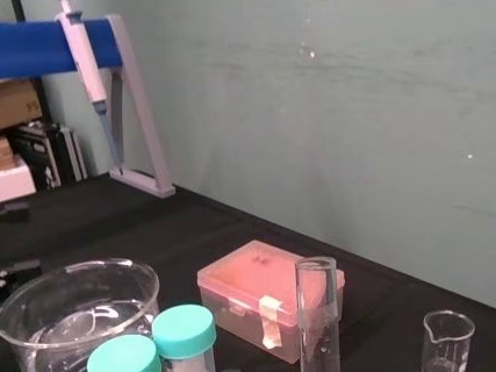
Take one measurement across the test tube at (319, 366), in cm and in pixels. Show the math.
Actual span: about 1.7 cm
Edges: (301, 367), (339, 365)
Span in pixels = sqrt((339 - 301)^2 + (367 - 365)^2) = 38 px
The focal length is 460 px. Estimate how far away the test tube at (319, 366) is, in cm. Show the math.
Depth = focal length * actual span / span in pixels = 460 * 1.7 / 38 = 20.6 cm
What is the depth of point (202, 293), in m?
0.438
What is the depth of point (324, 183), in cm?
95.5
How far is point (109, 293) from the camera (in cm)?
32.7
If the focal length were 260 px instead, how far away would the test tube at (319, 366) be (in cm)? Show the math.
Depth = focal length * actual span / span in pixels = 260 * 1.7 / 38 = 11.6 cm
